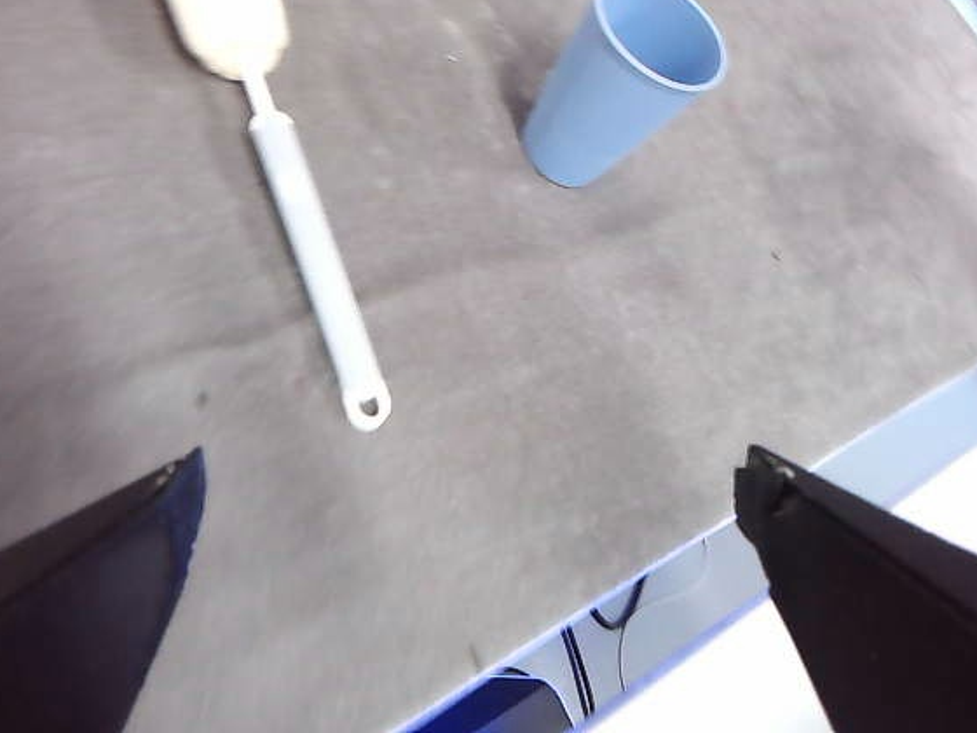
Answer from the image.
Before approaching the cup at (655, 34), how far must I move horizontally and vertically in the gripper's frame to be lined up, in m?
Right by 0.098 m, up by 0.064 m
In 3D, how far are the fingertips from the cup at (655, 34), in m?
0.364 m
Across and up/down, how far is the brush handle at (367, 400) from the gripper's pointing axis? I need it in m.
Left by 0.049 m, down by 0.091 m
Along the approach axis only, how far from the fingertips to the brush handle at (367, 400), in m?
0.209 m
